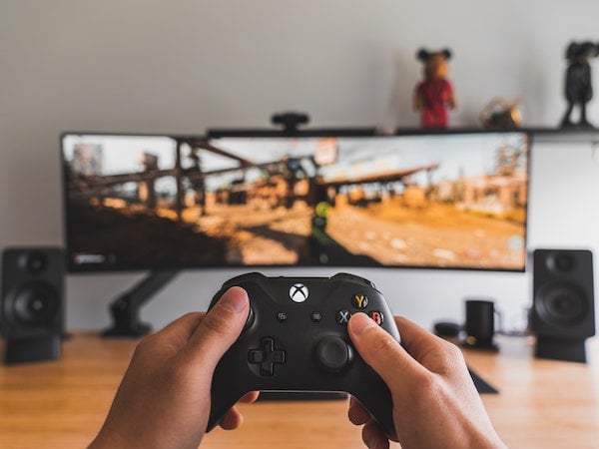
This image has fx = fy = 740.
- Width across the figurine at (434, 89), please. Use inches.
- approximately 4 in
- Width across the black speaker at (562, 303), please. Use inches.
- approximately 6 in
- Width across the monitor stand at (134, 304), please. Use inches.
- approximately 4 in
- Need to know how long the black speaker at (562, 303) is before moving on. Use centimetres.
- approximately 26 cm
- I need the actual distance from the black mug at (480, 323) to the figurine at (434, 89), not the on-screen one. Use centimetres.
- approximately 63 cm
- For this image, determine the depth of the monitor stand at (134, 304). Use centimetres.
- approximately 191 cm
